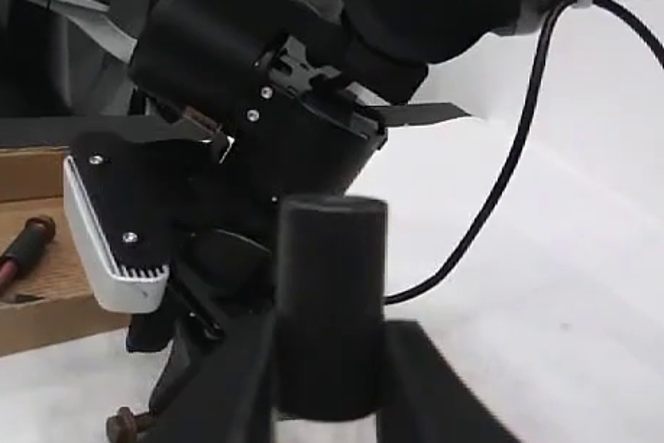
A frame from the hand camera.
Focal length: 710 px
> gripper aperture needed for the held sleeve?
About 0.7 inches, judging by the image.
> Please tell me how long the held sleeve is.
Somewhere around 1.4 inches.
